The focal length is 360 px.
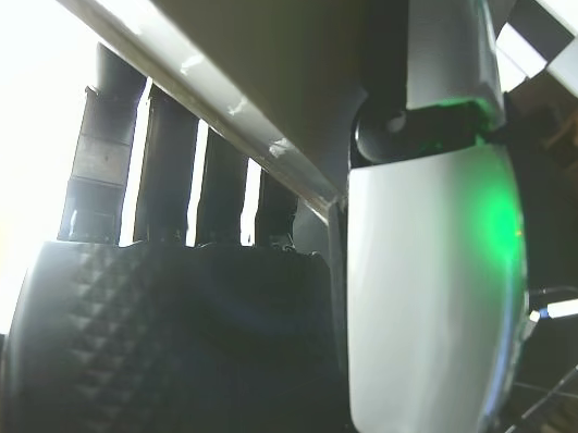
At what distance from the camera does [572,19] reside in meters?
0.398

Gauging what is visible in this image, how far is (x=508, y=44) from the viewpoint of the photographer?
1.543 ft

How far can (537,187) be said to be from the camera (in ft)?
3.139

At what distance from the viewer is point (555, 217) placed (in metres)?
0.944

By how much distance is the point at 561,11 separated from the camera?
40.1 centimetres

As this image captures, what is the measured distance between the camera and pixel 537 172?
96.8 centimetres
